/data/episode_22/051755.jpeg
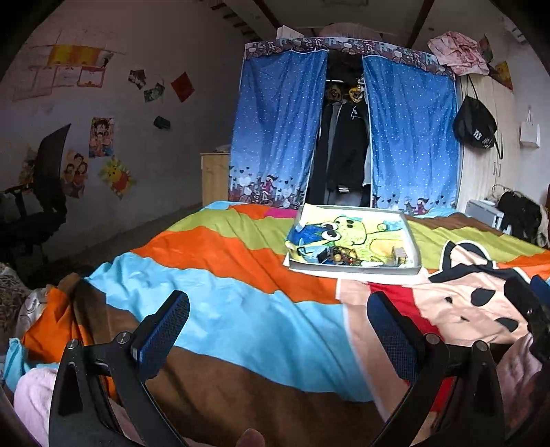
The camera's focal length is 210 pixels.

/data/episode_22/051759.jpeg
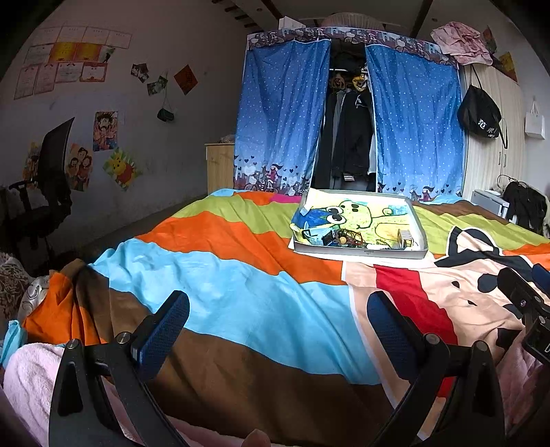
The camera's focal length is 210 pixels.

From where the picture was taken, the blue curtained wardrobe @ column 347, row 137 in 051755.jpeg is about 121 cm away.
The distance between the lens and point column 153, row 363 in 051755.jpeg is 6 cm.
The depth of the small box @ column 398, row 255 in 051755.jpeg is 44 cm.
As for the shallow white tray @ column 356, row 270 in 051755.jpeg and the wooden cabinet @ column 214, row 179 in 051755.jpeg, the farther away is the wooden cabinet.
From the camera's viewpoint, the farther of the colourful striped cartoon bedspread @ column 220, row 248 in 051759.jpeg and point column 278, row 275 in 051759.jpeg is the colourful striped cartoon bedspread @ column 220, row 248 in 051759.jpeg.
